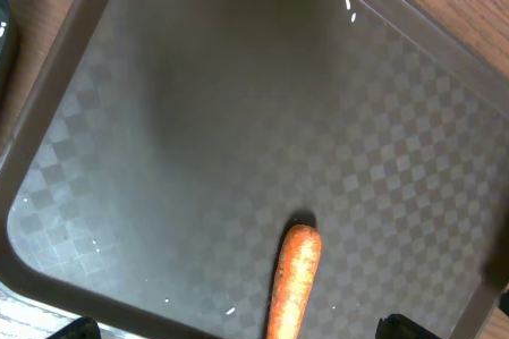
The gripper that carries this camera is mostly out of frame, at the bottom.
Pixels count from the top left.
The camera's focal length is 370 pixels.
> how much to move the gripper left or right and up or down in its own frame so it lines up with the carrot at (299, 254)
right by 4.3 centimeters, down by 7.6 centimeters
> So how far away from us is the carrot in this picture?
roughly 26.5 centimeters
